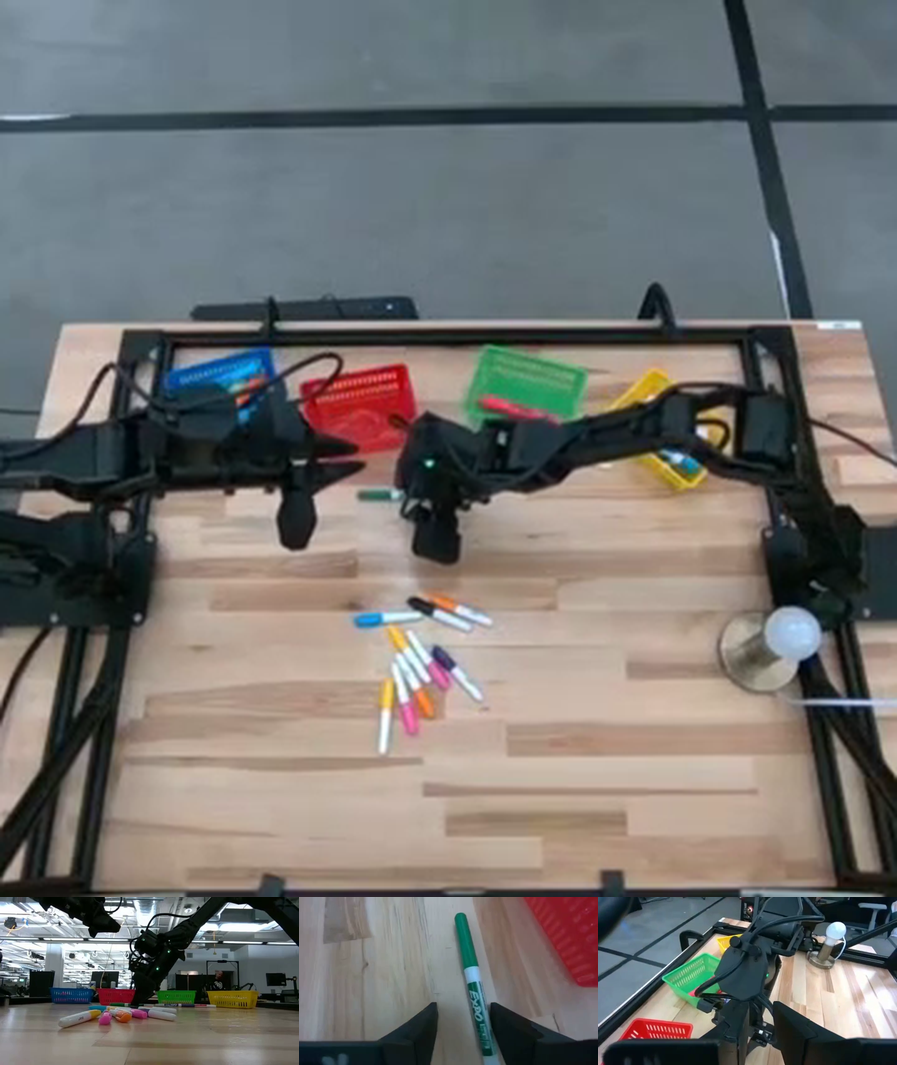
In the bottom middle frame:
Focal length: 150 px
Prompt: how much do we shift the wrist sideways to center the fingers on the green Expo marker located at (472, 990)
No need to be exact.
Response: 4mm to the right

